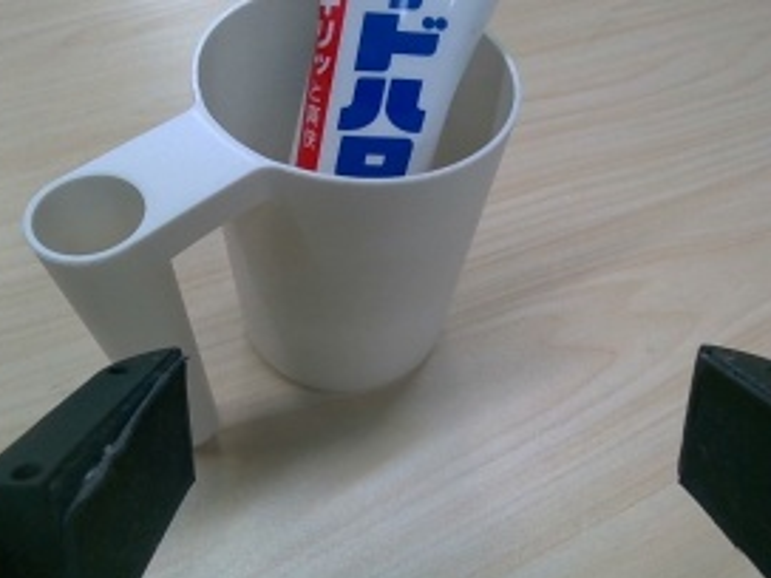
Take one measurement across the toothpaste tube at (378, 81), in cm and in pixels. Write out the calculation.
Actual size ≈ 3.2 cm
Edges: (311, 70), (451, 93)
Apparent size = √((451 − 311)² + (93 − 70)²) = 142 px
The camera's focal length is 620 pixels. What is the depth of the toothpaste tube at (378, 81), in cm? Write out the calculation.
Distance from the camera = focal length × actual size ÷ apparent size = 620 × 3.2 ÷ 142 = 14.0 cm
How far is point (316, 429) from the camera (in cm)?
19.7
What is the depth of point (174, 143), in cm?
12.0
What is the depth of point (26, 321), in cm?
20.8
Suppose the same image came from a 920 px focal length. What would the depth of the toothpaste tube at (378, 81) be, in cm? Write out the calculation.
Distance from the camera = focal length × actual size ÷ apparent size = 920 × 3.2 ÷ 142 = 20.7 cm
